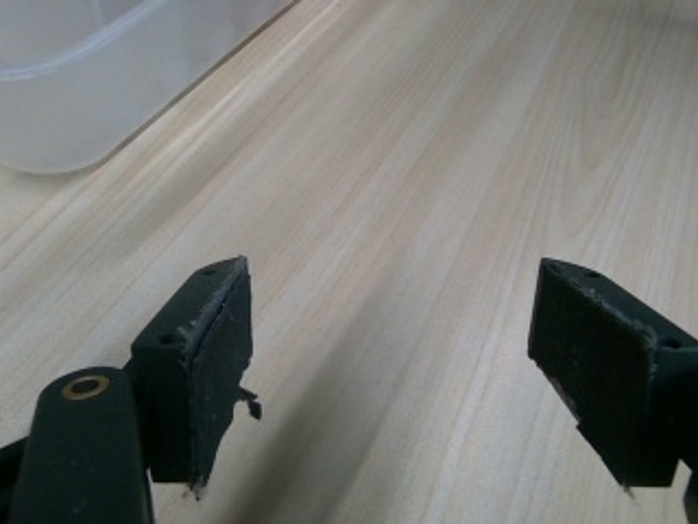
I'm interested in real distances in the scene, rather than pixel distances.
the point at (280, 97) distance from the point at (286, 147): 1.0 in
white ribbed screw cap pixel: Can't see any white ribbed screw cap
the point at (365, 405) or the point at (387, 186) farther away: The point at (387, 186)
